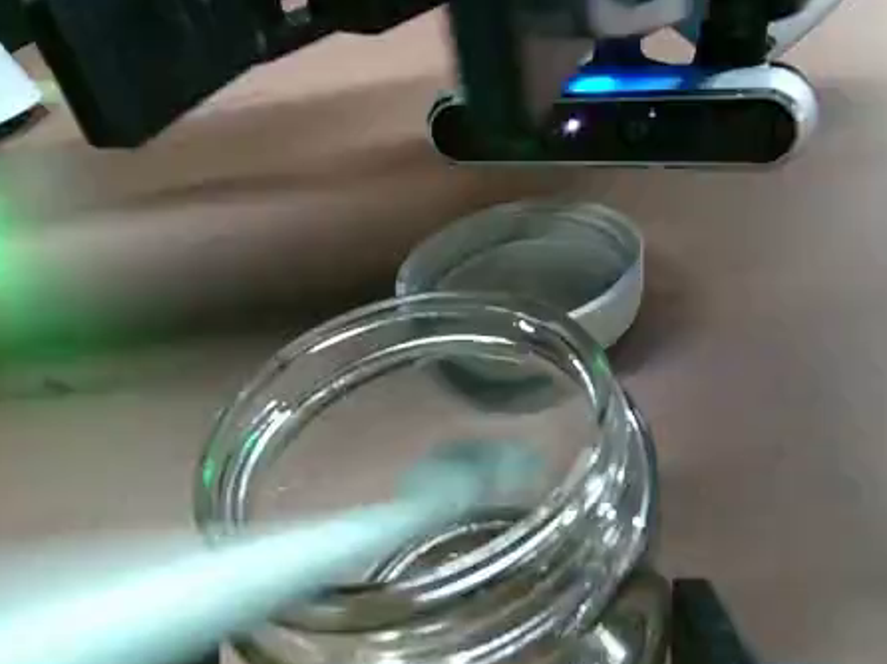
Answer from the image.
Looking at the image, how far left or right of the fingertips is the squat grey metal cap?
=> 0.7 inches right
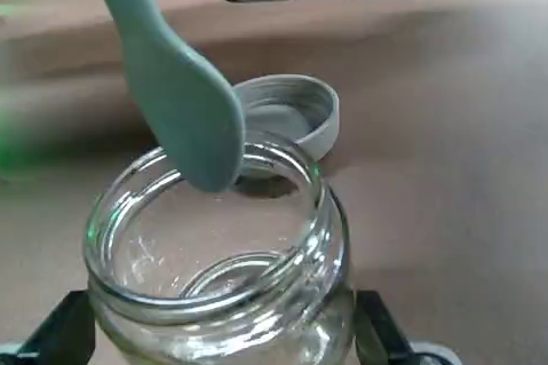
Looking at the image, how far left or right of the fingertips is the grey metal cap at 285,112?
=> 1.1 inches right
